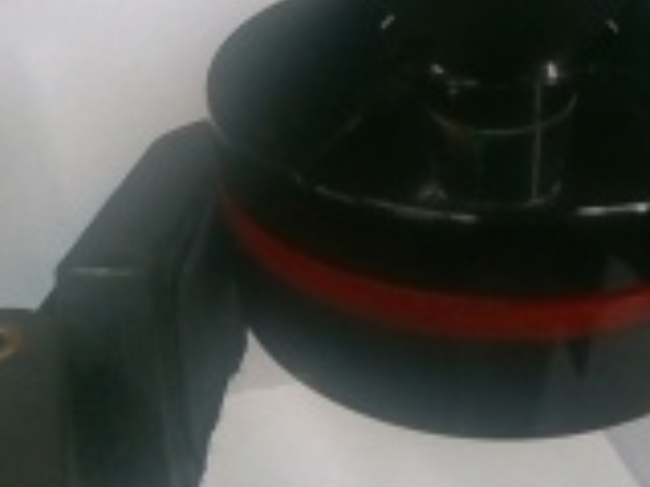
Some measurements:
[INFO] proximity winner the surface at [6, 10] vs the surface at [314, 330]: the surface at [314, 330]
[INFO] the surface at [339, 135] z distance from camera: 7 cm
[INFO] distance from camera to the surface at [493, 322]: 7 cm
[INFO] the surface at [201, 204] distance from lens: 8 cm
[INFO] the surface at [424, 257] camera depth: 7 cm
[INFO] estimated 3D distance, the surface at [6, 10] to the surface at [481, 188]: 24 cm
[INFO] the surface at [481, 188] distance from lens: 7 cm
